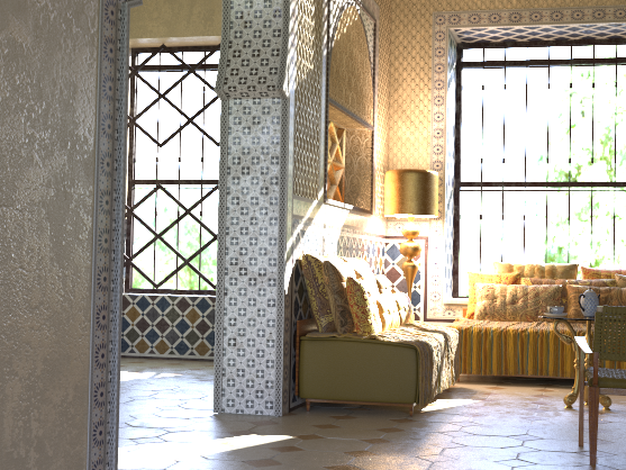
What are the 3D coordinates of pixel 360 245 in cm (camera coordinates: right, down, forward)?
(62, 14, 1291)

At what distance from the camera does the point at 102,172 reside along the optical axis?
6192 millimetres

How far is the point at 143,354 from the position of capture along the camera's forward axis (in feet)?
50.9

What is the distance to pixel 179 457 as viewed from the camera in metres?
7.58

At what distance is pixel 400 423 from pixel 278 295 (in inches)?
66.9

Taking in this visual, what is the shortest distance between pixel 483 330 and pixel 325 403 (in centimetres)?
301

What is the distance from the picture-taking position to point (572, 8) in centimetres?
1391

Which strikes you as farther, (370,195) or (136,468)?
(370,195)

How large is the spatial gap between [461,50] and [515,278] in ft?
12.7

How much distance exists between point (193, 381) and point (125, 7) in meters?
6.94

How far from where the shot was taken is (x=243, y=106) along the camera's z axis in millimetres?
9873

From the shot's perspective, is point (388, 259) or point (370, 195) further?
point (388, 259)

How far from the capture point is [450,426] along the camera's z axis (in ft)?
30.1

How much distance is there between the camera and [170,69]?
16.2m

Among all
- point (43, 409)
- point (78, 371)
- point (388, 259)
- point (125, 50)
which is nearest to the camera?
point (43, 409)

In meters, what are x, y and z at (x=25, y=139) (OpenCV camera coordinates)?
(-1.52, -0.50, 5.38)

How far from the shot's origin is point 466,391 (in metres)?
11.9

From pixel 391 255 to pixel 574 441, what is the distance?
6305mm

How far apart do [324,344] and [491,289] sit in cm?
414

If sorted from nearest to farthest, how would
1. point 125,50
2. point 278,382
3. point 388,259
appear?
point 125,50, point 278,382, point 388,259

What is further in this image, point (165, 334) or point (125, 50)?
point (165, 334)

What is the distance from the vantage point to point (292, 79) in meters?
9.96

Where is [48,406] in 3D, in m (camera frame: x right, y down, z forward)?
(-1.47, 0.96, 5.64)
